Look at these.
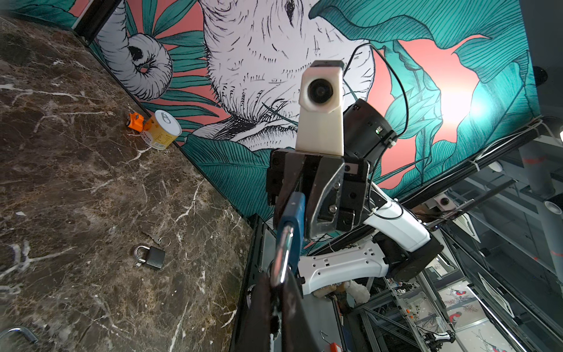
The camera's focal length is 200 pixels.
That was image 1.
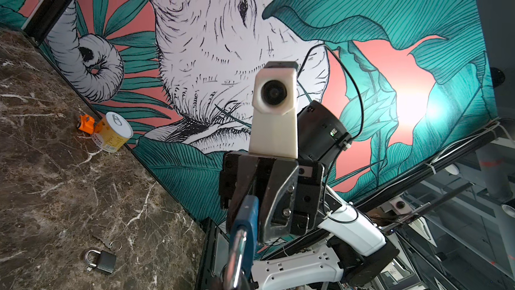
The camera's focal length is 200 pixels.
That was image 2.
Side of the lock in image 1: left.
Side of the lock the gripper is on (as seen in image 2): right
